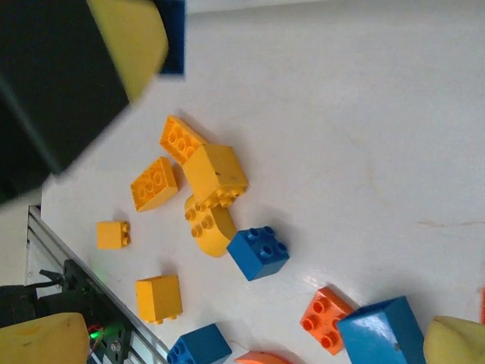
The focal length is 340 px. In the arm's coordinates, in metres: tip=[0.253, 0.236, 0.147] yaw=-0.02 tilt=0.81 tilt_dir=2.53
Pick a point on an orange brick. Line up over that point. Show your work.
Orange brick: pixel (326, 309)
Spot straight below the gripper: (411, 260)
Offset right in the image ~ -0.048 m
Offset up in the image ~ -0.038 m
Image right, in the arm's axes = (cos(yaw), sin(yaw)) = (cos(-0.02), sin(-0.02)) = (1.000, -0.020)
Image up, in the arm's axes = (-sin(yaw), cos(yaw)) = (0.020, 1.000)
Move = offset right * image right + offset up * image up = -0.048 * (1.000, -0.020) + (-0.038) * (0.020, 1.000) = (-0.049, -0.037) m
Goal = tip + move = (0.253, 0.236) + (-0.049, -0.037) = (0.204, 0.199) m
Distance to move = sqrt((-0.049)**2 + (-0.037)**2) = 0.061 m
Already lined up (within 0.02 m)? 0.061 >= 0.02, so no
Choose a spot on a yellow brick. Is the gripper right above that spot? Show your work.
Yellow brick: pixel (159, 300)
Spot straight below the gripper: (411, 260)
Offset right in the image ~ -0.222 m
Offset up in the image ~ -0.067 m
Image right, in the arm's axes = (cos(yaw), sin(yaw)) = (cos(-0.02), sin(-0.02)) = (1.000, -0.020)
Image up, in the arm's axes = (-sin(yaw), cos(yaw)) = (0.020, 1.000)
Move = offset right * image right + offset up * image up = -0.222 * (1.000, -0.020) + (-0.067) * (0.020, 1.000) = (-0.223, -0.063) m
Goal = tip + move = (0.253, 0.236) + (-0.223, -0.063) = (0.030, 0.173) m
Distance to move = sqrt((-0.223)**2 + (-0.063)**2) = 0.232 m
Lined up (within 0.02 m)? 0.232 >= 0.02, so no
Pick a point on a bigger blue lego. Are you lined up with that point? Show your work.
Bigger blue lego: pixel (199, 352)
Spot straight below the gripper: (411, 260)
Offset right in the image ~ -0.155 m
Offset up in the image ~ -0.095 m
Image right, in the arm's axes = (cos(yaw), sin(yaw)) = (cos(-0.02), sin(-0.02)) = (1.000, -0.020)
Image up, in the arm's axes = (-sin(yaw), cos(yaw)) = (0.020, 1.000)
Move = offset right * image right + offset up * image up = -0.155 * (1.000, -0.020) + (-0.095) * (0.020, 1.000) = (-0.157, -0.092) m
Goal = tip + move = (0.253, 0.236) + (-0.157, -0.092) = (0.096, 0.144) m
Distance to move = sqrt((-0.157)**2 + (-0.092)**2) = 0.182 m
Lined up (within 0.02 m)? 0.182 >= 0.02, so no
